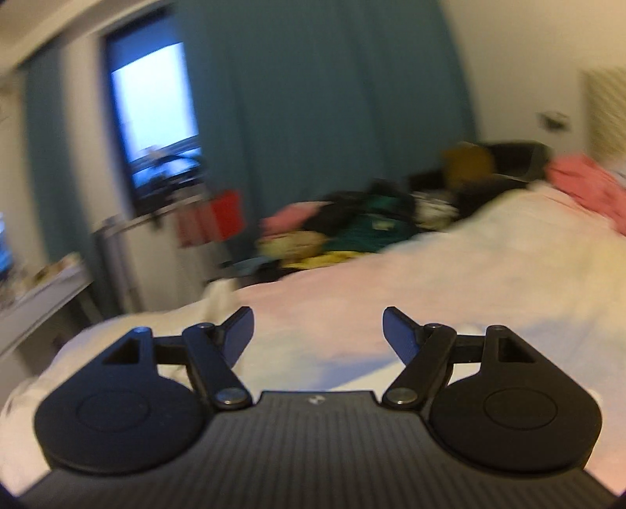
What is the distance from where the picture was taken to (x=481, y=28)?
3.975 feet

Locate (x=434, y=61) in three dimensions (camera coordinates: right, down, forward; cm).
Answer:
(78.6, -126.5, 158.2)

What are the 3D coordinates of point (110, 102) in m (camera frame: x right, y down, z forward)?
(-1.479, -1.017, 1.469)

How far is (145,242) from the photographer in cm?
167.3

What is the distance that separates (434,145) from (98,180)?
227.5 cm

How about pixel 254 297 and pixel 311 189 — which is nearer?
pixel 254 297

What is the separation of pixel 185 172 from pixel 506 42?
1871 mm

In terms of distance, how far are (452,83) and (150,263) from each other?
7.915ft

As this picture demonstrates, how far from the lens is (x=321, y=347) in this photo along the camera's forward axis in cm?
43.8

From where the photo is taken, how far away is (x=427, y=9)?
1.46 metres

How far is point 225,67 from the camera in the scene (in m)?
1.40

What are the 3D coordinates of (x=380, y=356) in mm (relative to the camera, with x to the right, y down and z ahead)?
(85, 157, 383)

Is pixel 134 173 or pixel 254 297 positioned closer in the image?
pixel 254 297

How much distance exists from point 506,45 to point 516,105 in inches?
14.80

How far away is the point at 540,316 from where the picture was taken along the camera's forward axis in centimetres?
34.0

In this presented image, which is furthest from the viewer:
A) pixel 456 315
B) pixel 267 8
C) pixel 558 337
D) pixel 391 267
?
pixel 267 8

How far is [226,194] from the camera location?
1272 mm

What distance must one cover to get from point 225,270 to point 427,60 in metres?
1.83

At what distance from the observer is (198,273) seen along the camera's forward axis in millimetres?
1757

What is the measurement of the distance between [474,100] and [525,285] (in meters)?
1.81

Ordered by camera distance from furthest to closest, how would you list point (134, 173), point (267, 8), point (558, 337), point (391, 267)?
point (134, 173), point (267, 8), point (391, 267), point (558, 337)

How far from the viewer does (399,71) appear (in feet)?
5.14

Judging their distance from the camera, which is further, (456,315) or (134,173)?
(134,173)
